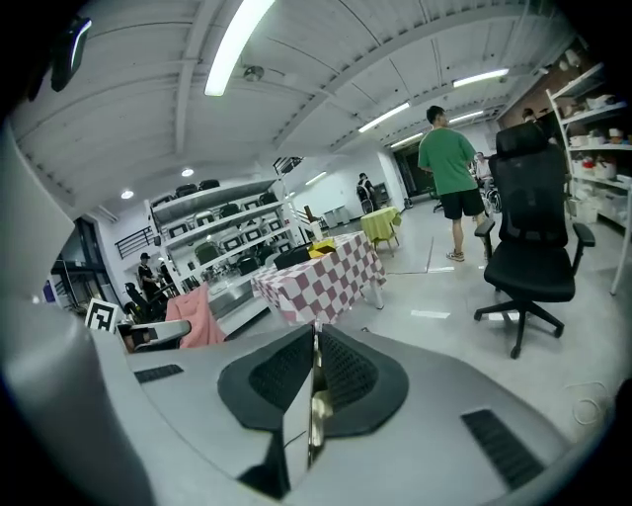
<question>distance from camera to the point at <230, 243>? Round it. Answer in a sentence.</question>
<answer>Looking through the camera, the point at <230, 243> is about 195 centimetres away.</answer>
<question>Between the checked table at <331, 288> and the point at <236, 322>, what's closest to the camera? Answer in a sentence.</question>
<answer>Between the point at <236, 322> and the checked table at <331, 288>, the nearer to the camera turns out to be the checked table at <331, 288>.</answer>
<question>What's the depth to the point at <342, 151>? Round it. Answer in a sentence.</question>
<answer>The distance from the camera to the point at <342, 151> comes out to 449 centimetres.</answer>
